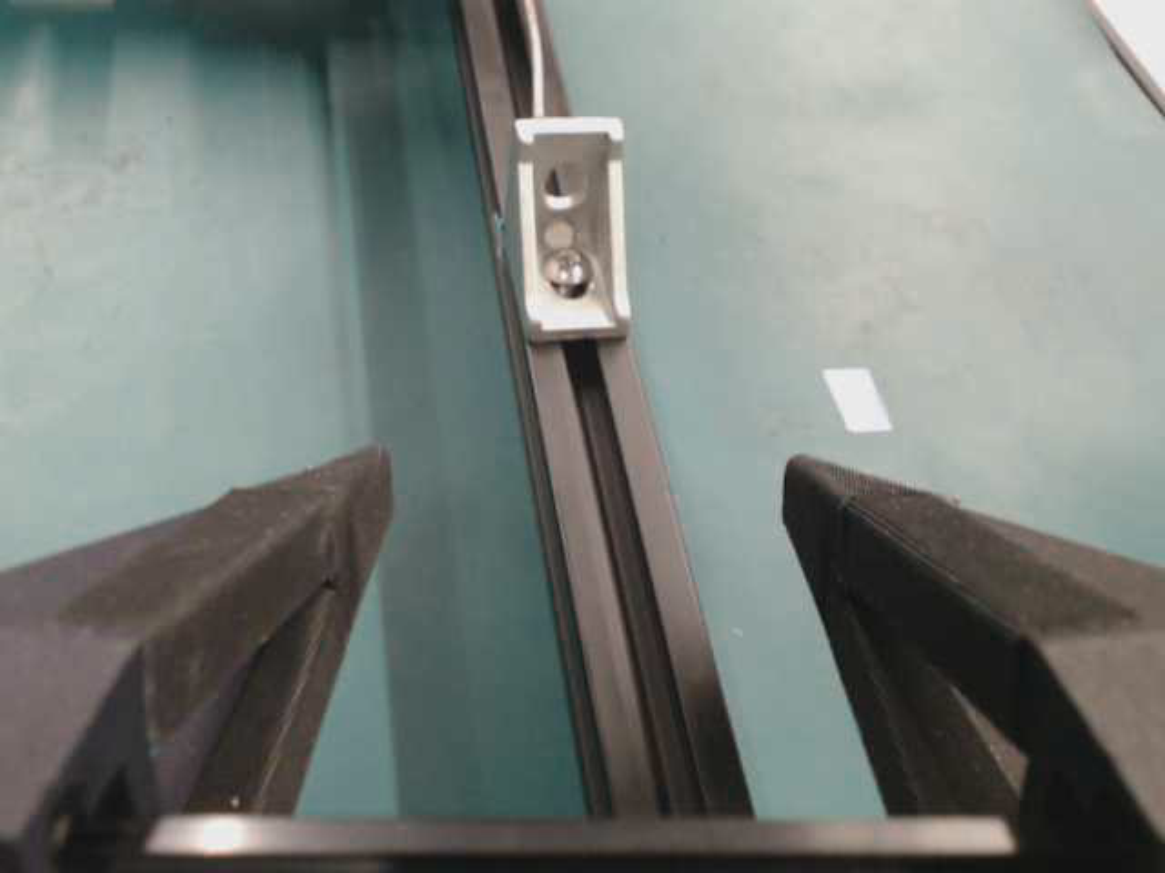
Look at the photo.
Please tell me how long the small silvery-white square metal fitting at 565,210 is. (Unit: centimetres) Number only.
3.8
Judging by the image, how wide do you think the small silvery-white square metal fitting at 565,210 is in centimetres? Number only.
2.1
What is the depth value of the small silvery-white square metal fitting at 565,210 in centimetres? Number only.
21.2
